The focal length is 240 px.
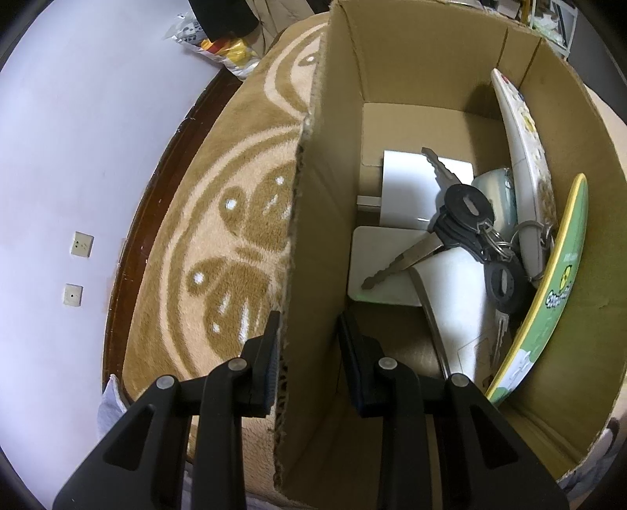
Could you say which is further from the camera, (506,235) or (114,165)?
(114,165)

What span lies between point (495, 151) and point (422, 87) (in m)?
0.078

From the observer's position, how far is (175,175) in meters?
0.895

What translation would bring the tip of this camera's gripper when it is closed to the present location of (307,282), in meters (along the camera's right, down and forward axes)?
(-0.001, -0.026, -0.054)

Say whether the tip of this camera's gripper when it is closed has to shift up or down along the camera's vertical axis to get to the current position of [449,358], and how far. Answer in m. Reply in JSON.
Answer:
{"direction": "down", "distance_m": 0.022}

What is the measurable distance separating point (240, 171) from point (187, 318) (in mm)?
155

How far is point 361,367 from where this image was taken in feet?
0.261

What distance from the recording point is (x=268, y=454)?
0.153 meters

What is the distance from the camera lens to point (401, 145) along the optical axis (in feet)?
0.537

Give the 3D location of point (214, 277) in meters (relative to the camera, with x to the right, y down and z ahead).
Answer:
(-0.087, 0.020, 0.207)

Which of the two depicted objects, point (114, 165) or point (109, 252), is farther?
point (109, 252)

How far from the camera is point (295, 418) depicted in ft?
0.238

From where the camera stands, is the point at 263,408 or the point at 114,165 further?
the point at 114,165

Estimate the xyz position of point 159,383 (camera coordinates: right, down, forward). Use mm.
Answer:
(-51, 43, 61)

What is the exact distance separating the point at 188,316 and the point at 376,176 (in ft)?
0.684

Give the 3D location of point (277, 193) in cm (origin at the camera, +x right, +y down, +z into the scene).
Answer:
(-2.9, -5.5, 20.5)

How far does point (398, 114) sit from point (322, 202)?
14.7 cm

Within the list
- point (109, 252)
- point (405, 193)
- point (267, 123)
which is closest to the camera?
point (405, 193)

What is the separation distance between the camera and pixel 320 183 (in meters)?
0.082

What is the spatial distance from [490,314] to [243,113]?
1.013 feet

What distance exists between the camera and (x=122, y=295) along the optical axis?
804 mm

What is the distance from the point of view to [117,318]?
2.591 ft

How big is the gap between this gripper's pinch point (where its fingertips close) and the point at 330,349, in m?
0.023

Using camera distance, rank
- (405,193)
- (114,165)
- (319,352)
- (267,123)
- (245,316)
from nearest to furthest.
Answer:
1. (319,352)
2. (405,193)
3. (245,316)
4. (267,123)
5. (114,165)

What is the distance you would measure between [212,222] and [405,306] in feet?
0.608

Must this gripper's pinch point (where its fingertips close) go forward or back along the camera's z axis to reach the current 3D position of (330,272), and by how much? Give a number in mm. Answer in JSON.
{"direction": "back", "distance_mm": 29}

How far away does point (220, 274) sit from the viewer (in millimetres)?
206
